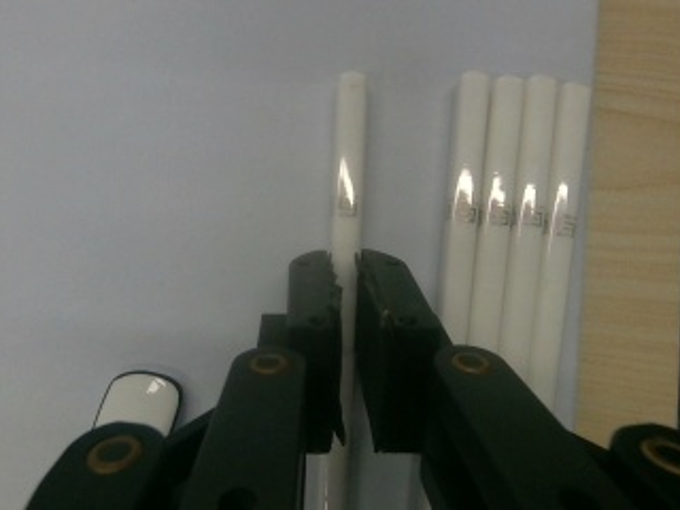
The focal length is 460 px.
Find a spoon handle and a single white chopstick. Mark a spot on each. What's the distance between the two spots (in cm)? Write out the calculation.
Spoon handle: pixel (137, 402), depth ~ 10.8 cm
Single white chopstick: pixel (347, 160), depth ~ 11.6 cm
Gap in the image plane ~ 7.7 cm
Depth gap = 11.6 - 10.8 = 0.8 cm
Straight-line distance = sqrt(gap in the image plane**2 + depth gap**2) = sqrt(7.7**2 + 0.8**2) = 7.7 cm
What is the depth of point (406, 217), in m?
0.114
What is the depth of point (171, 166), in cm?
11.9
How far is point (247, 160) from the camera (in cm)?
11.8
